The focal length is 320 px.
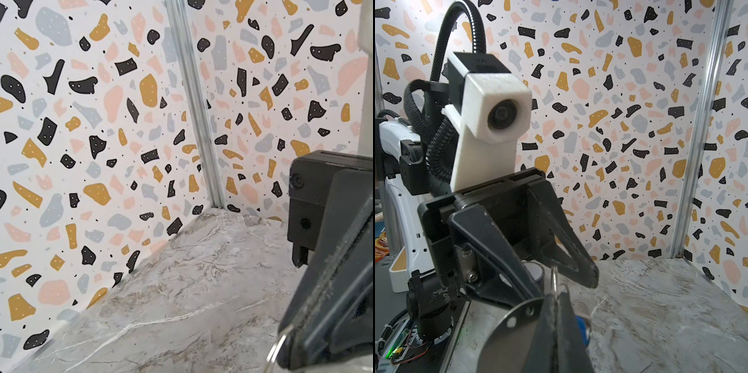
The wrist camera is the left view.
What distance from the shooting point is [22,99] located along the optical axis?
604 millimetres

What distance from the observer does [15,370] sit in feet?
1.954

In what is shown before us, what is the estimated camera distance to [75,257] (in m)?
0.679

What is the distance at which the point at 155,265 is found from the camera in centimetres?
74.7

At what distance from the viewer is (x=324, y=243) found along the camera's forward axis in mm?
105

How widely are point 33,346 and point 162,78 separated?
0.611m

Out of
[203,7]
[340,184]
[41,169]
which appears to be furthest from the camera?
[203,7]

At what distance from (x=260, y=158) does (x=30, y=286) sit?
583 mm

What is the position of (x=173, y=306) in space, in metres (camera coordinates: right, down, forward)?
(-0.025, 0.222, 0.605)

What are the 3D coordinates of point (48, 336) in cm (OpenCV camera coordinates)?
(-27.6, 28.4, 64.4)

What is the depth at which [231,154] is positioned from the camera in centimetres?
88.6

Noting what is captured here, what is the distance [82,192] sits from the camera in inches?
27.02

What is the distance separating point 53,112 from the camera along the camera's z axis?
640mm

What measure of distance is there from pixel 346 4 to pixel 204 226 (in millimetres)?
539

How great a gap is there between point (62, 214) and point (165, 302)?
25.9cm

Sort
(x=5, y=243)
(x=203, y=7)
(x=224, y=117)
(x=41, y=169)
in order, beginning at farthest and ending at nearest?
1. (x=224, y=117)
2. (x=203, y=7)
3. (x=41, y=169)
4. (x=5, y=243)

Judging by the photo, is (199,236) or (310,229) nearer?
(310,229)

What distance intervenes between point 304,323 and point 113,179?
0.677m

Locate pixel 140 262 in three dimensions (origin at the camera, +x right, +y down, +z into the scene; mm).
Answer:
(-113, 183, 795)

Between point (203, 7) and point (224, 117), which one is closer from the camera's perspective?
point (203, 7)

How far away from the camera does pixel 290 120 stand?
73.2cm

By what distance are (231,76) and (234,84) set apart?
20 millimetres
